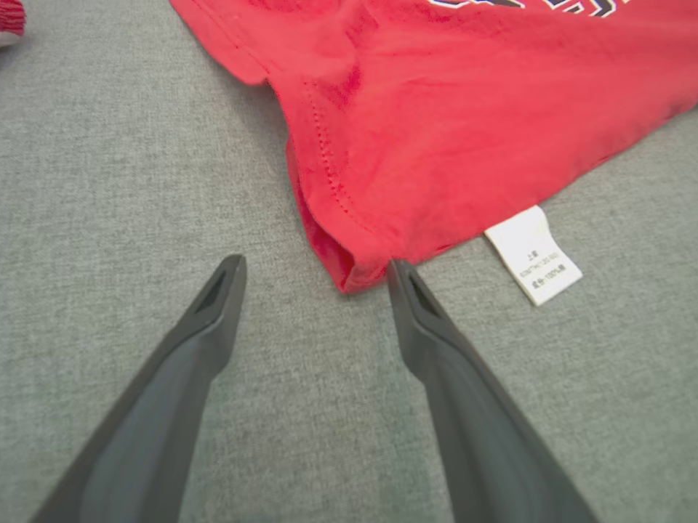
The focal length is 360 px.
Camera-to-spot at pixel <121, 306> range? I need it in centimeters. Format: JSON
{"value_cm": 9.5}
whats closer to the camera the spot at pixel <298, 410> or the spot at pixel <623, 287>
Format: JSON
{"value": "spot at pixel <298, 410>"}
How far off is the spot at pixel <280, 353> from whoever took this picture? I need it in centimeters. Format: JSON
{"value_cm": 10.1}
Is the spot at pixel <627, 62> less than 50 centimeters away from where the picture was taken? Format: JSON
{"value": true}
